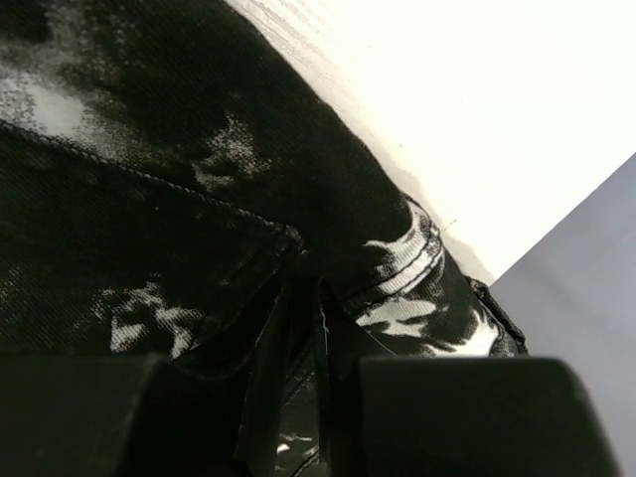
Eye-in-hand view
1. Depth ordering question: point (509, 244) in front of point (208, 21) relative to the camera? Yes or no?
no
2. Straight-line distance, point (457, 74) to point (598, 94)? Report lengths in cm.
Point (457, 74) and point (598, 94) sit about 6.4 cm from each other.
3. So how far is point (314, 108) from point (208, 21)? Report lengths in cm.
The distance from point (314, 108) to point (208, 21) is 3.2 cm.
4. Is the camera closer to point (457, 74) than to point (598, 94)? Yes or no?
yes
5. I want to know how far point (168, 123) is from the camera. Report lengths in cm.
The camera's distance to point (168, 123) comes out to 9.3 cm.
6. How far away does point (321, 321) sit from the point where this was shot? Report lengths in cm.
The estimated depth of point (321, 321) from the camera is 10.1 cm.
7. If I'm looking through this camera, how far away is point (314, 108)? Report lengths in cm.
Seen from the camera, point (314, 108) lies at a depth of 10.2 cm.
